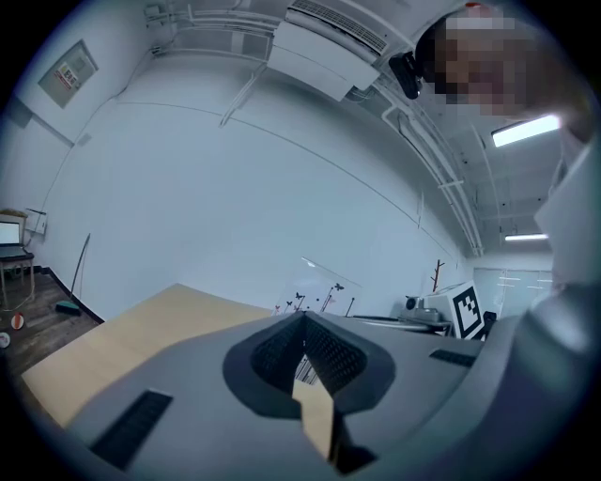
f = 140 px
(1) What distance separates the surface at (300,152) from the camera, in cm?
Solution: 108.0 cm
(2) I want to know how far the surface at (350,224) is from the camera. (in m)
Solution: 1.210 m
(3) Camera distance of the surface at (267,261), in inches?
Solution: 38.2 in
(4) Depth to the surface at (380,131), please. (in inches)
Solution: 58.4 in
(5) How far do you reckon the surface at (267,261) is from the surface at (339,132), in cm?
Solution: 143.5 cm
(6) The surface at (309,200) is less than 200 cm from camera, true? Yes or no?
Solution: yes
